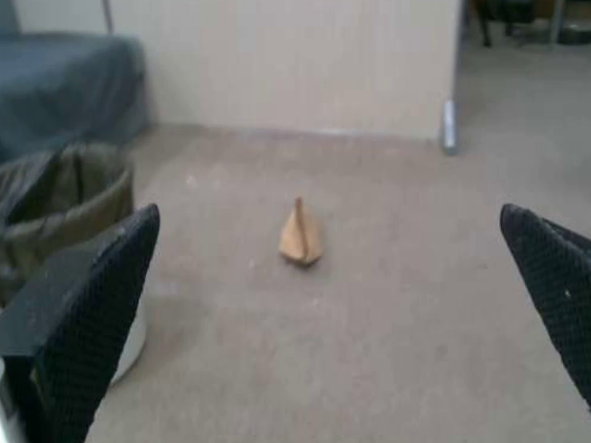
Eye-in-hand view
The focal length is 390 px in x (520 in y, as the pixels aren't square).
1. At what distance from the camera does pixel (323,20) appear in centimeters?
141.6
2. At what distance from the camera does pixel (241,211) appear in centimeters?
110.6
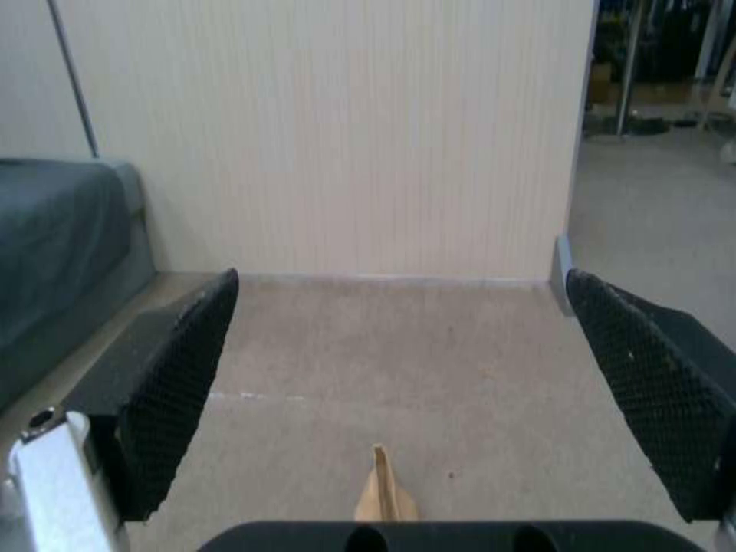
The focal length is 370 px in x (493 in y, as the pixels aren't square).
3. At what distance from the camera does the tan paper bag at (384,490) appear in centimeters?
56.2
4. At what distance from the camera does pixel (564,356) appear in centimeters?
83.4
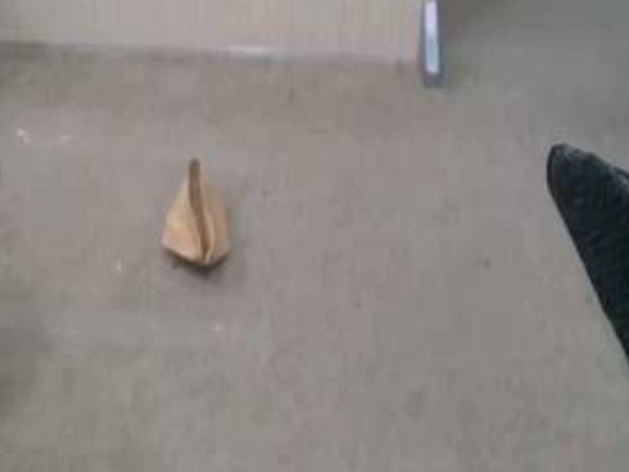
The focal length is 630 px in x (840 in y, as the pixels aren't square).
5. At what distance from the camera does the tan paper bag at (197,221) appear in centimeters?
94.5
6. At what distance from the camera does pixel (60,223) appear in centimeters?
96.1
